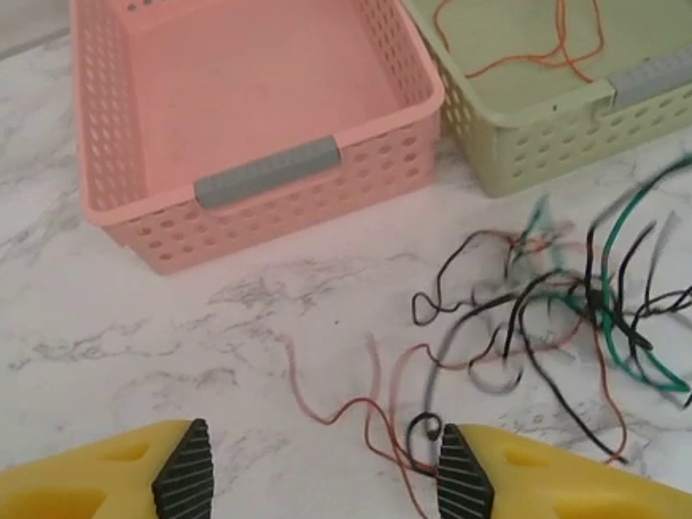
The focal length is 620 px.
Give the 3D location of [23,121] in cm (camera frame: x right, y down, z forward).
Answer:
(-27.5, -11.7, 51.5)

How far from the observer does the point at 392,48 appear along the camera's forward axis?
41.6cm

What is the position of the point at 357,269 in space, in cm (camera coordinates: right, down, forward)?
(0.6, 0.6, 38.4)

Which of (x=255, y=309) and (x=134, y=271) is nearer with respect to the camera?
(x=255, y=309)

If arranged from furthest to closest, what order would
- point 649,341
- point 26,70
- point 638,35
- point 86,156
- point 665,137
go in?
point 26,70 > point 638,35 > point 665,137 > point 86,156 > point 649,341

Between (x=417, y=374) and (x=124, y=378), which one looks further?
(x=124, y=378)

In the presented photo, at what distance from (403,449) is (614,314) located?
134 mm

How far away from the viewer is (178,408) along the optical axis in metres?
0.36

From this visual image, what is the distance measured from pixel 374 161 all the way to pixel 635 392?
0.18 m

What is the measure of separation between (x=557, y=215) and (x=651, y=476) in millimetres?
153

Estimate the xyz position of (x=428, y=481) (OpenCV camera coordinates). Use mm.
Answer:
(42, 112, 314)

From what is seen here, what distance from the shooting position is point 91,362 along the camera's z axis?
0.38m

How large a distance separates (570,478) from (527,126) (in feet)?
0.87

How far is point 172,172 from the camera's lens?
0.45 m

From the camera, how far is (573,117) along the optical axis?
1.090 ft

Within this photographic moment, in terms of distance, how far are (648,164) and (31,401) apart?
408 mm

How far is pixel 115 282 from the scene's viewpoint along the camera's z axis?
0.41m

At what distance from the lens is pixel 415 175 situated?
0.39 meters

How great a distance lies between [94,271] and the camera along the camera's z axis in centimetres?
42.0

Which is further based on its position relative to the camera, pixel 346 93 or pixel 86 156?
pixel 346 93

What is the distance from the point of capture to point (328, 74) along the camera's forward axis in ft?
1.53

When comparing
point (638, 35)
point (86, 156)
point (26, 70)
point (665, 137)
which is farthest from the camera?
point (26, 70)

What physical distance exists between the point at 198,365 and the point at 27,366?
0.12 meters
